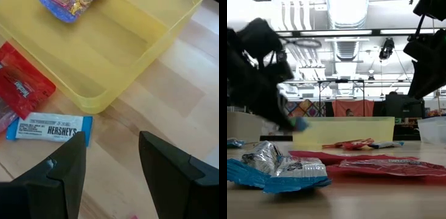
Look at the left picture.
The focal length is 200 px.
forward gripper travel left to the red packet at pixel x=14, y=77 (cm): 14
